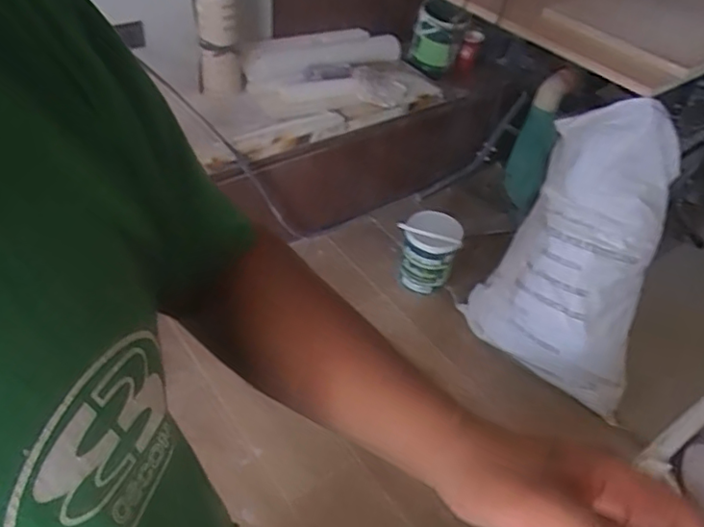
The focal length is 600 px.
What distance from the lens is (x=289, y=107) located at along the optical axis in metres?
1.799

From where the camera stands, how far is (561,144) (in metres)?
1.566

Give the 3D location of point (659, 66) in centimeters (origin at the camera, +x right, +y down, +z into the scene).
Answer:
(61.7, -39.5, 121.4)

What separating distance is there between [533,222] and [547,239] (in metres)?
0.119

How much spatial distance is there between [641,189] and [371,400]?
131.3cm

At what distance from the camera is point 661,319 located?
188.6cm

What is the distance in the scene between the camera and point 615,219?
1477 millimetres

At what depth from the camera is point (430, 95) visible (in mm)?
1994

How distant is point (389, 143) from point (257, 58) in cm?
48.3

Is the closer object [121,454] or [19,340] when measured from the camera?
[19,340]

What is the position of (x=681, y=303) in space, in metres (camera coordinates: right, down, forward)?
(1.010, 0.122, 1.853)

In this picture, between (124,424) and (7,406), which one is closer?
(7,406)

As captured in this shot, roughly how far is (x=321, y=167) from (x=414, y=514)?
109.1 cm

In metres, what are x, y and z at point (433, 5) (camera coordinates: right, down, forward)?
(0.265, -0.841, 1.969)

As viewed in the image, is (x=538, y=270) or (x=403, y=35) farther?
(x=403, y=35)

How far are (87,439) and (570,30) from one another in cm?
139.5

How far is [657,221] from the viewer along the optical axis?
1.544m

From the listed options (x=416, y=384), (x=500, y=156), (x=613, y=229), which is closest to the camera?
(x=416, y=384)

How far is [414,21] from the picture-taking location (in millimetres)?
2051

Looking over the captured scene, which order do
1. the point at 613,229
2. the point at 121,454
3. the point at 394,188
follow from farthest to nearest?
1. the point at 394,188
2. the point at 613,229
3. the point at 121,454

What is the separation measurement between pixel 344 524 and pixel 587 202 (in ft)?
3.086

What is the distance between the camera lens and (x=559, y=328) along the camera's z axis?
1553mm

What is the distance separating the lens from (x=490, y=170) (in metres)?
2.209
